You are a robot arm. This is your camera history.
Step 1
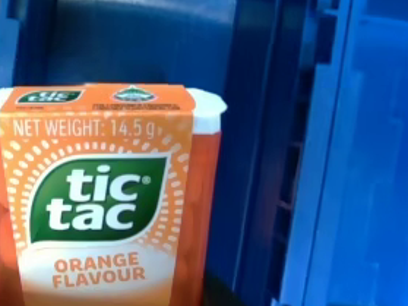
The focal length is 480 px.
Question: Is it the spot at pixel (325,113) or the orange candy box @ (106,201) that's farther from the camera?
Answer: spot at pixel (325,113)

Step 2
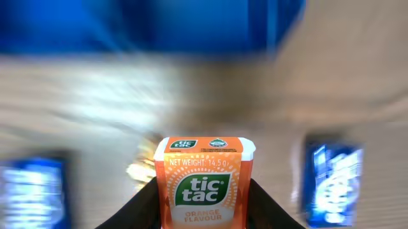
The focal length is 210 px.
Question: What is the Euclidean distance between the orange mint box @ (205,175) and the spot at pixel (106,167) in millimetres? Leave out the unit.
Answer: 138

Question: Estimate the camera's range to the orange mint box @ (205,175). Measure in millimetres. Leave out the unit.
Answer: 76

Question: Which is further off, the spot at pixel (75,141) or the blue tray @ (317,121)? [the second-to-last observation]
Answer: blue tray @ (317,121)

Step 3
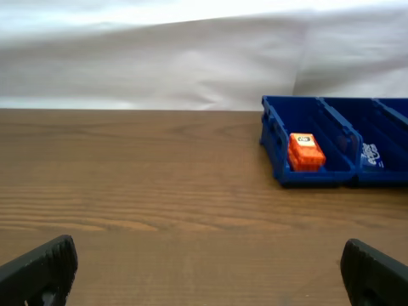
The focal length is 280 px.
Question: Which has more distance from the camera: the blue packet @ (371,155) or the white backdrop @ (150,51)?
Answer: white backdrop

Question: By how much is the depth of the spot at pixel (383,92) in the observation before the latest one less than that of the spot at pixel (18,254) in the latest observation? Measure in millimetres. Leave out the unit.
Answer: 90

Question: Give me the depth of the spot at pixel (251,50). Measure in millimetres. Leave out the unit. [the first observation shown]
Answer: 192

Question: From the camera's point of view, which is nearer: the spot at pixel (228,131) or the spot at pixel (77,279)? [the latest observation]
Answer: spot at pixel (77,279)

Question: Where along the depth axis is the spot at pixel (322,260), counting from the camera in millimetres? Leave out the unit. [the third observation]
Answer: 293

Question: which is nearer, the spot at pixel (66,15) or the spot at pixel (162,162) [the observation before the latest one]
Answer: spot at pixel (162,162)

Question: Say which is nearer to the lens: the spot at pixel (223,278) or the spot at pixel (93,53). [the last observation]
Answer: spot at pixel (223,278)

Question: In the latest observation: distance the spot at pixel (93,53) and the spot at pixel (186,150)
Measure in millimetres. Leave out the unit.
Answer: 280

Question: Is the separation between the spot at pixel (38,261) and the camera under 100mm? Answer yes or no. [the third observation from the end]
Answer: yes

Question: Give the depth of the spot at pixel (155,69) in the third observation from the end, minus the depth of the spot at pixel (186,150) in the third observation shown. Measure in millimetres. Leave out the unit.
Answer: -268

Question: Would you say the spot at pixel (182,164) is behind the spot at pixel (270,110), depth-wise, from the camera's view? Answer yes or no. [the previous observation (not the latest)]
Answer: no

